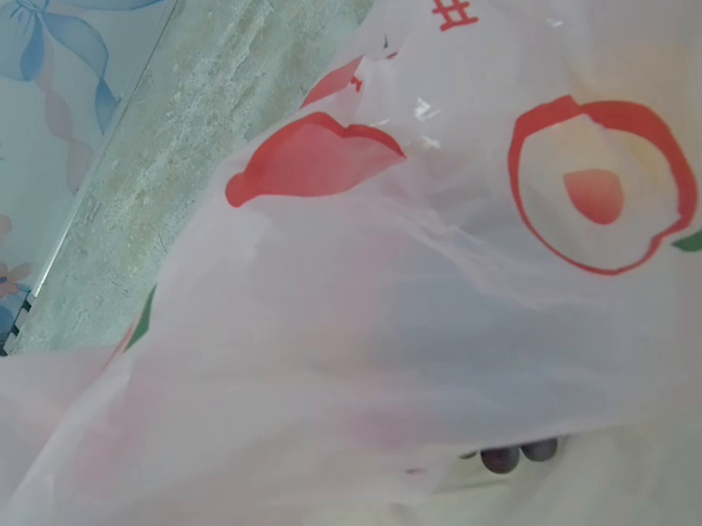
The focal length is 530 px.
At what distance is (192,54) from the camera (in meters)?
0.469

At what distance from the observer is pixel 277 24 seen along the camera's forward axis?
434 millimetres

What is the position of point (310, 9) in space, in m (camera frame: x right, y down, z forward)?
(-0.033, -0.178, 0.422)

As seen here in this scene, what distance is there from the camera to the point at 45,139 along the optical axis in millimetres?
525

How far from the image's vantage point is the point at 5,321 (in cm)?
58.0

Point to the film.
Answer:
(514, 453)

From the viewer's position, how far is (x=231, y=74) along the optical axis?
44.6 centimetres

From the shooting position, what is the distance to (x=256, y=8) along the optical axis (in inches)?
17.54

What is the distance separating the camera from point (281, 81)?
1.385 feet

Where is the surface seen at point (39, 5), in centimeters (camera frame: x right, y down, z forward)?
(-27.4, -21.0, 47.0)

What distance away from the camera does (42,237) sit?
56.9 cm
